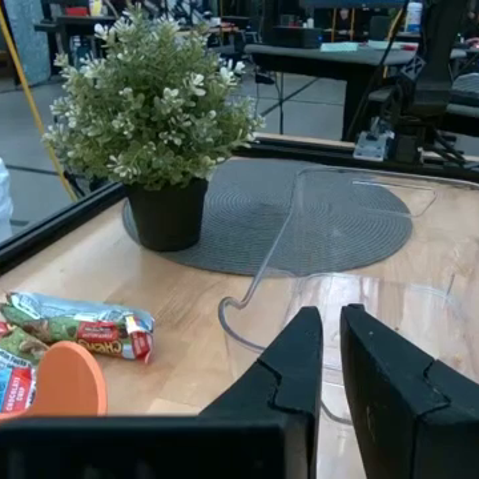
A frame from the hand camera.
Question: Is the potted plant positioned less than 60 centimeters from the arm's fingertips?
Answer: yep

